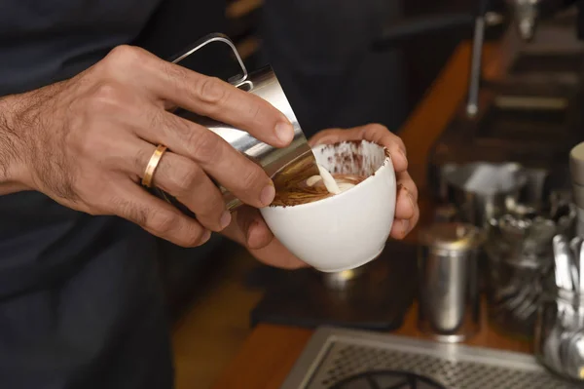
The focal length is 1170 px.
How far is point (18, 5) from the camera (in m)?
0.792
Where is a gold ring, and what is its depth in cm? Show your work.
Location: (153, 165)
Edges: (144, 185), (162, 144)
Span in the image = sqrt((162 - 144)^2 + (185 - 144)^2) = 45 px
True span ≈ 2.3 cm
Distance from the camera = focal length * true span / span in the image = 1170 * 2.3 / 45 = 59.8 cm
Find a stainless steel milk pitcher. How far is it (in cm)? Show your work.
Location: (239, 136)
Edges: (224, 35), (241, 203)
Span in the image = sqrt((241 - 224)^2 + (203 - 35)^2) = 169 px
True span ≈ 9.3 cm
Distance from the camera = focal length * true span / span in the image = 1170 * 9.3 / 169 = 64.4 cm
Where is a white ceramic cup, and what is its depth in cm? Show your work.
Location: (342, 213)
Edges: (302, 259), (388, 154)
Span in the image = sqrt((388 - 302)^2 + (259 - 154)^2) = 136 px
True span ≈ 7.9 cm
Distance from the camera = focal length * true span / span in the image = 1170 * 7.9 / 136 = 68.0 cm
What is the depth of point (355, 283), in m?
0.945
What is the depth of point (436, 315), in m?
0.862
